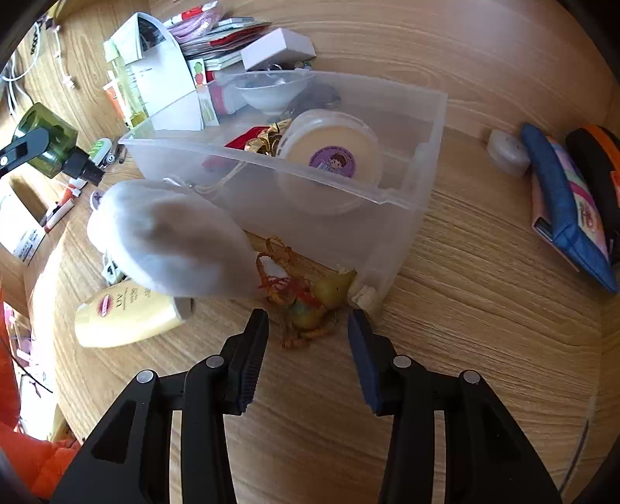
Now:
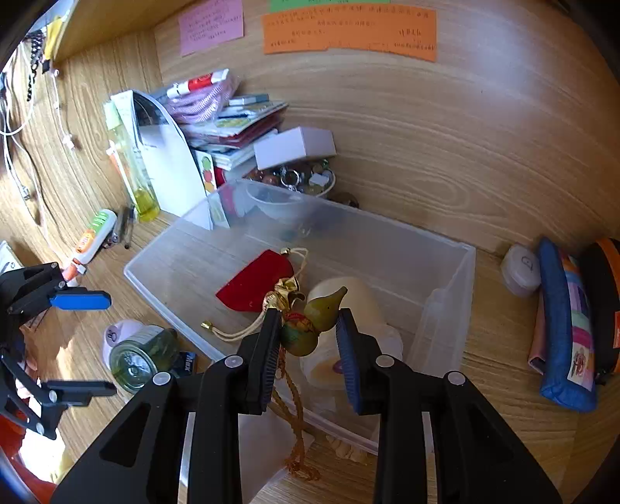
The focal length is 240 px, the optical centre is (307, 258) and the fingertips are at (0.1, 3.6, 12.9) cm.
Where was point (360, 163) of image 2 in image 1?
[338, 61]
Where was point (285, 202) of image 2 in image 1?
[269, 86]
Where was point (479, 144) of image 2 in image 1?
[447, 36]
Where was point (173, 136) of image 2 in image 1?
[169, 49]
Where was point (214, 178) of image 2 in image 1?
[205, 79]
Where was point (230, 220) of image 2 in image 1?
[220, 118]
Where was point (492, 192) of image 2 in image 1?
[464, 77]
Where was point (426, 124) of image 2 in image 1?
[395, 23]
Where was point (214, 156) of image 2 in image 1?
[206, 61]
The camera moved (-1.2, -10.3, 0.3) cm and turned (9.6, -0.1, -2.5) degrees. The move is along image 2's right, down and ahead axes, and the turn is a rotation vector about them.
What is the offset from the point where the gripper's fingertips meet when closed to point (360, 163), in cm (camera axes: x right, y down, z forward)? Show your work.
Same point in image 1: (338, 61)
Lens distortion: too large to triangulate
Estimated depth ≈ 28.3 cm
Right of the camera ≈ 6.9 cm
Down from the camera ≈ -12.1 cm
From the fingertips = (right, down, depth) - fingertips = (6.9, -12.1, 28.3) - (0.1, 3.6, 12.9) = (6.8, -15.7, 15.4) cm
If I closed now, would that point be between the fingertips? no
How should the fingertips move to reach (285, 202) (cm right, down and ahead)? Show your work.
Same point in image 1: (269, 86)
Lens distortion: too large to triangulate
Estimated depth ≈ 24.3 cm
Right of the camera = (x - centre x) · depth / focal length = (285 - 307) · 24.3 / 240 = -2.2 cm
Down from the camera = (y - centre y) · depth / focal length = (202 - 258) · 24.3 / 240 = -5.7 cm
From the fingertips = (right, down, depth) - fingertips = (-2.2, -5.7, 24.3) - (0.1, 3.6, 12.9) = (-2.3, -9.3, 11.4) cm
If I closed now, would that point be between the fingertips? no
